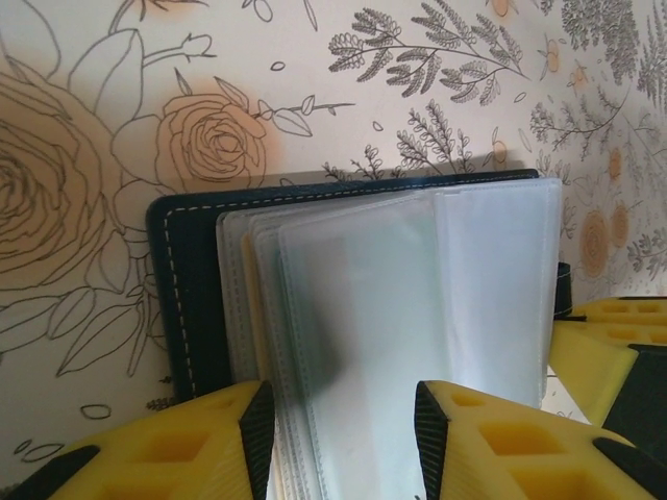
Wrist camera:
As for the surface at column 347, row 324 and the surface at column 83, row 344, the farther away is the surface at column 347, row 324.
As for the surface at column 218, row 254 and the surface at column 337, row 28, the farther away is the surface at column 337, row 28.
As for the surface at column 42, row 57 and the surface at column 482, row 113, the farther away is the surface at column 482, row 113.
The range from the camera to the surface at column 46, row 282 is 0.075 m.
